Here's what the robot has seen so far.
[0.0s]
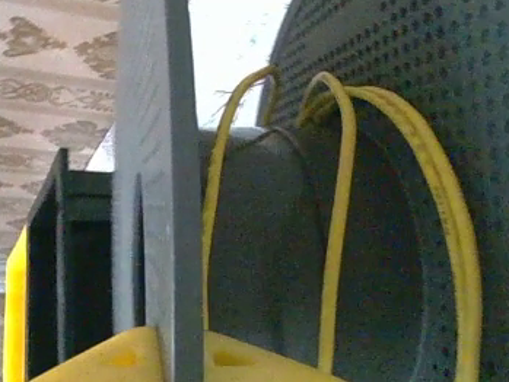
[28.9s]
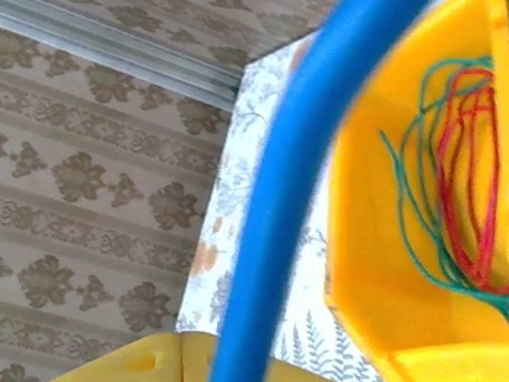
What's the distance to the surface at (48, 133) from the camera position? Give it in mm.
~718 mm
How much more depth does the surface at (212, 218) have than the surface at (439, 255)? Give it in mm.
~361 mm
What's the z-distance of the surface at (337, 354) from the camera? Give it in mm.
~417 mm
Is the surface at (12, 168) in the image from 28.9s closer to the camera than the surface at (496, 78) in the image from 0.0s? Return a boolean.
false
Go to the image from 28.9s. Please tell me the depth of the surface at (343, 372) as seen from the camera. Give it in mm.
~407 mm
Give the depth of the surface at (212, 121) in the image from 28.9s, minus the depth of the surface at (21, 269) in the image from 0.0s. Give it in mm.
361 mm
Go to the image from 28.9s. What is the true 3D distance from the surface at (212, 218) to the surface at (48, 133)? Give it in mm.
~243 mm
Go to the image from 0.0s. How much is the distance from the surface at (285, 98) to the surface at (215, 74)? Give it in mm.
~119 mm
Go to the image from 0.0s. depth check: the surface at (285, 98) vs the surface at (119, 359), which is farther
the surface at (285, 98)
